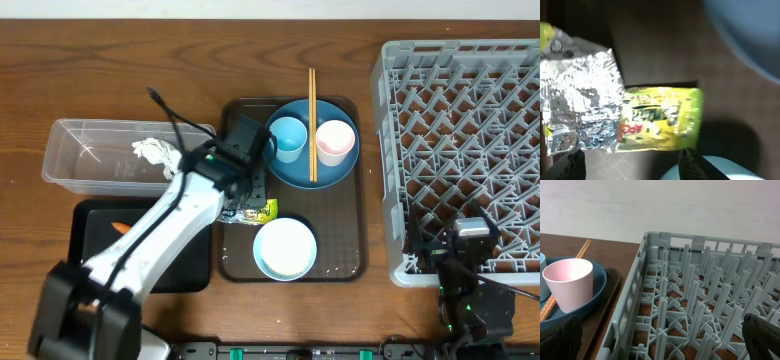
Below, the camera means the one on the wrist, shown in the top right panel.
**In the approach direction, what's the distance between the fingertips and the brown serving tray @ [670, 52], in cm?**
approx. 9.4 centimetres

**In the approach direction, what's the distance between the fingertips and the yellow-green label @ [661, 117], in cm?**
approx. 7.3 centimetres

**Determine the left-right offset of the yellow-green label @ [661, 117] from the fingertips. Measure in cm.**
right 2.6 centimetres

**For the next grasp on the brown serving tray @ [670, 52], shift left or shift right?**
right

